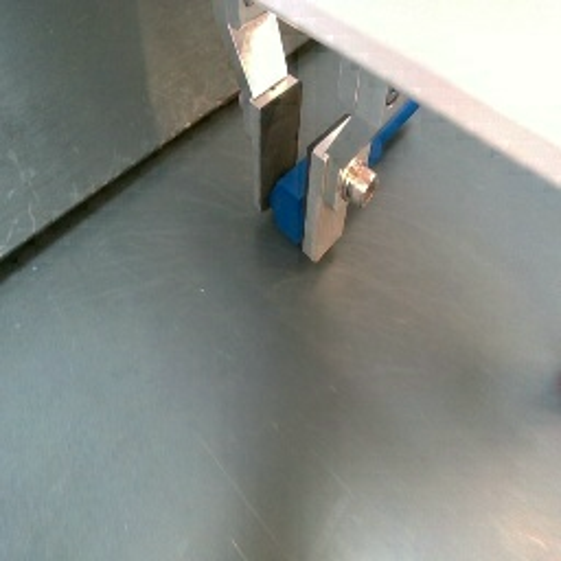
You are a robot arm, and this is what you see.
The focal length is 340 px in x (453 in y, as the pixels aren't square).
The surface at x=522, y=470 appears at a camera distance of 11 centimeters.
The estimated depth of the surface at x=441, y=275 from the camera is 15 centimeters.
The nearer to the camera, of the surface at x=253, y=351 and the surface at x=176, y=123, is the surface at x=253, y=351.
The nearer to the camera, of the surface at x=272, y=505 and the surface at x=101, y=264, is the surface at x=272, y=505.
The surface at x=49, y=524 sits 10 centimeters from the camera.
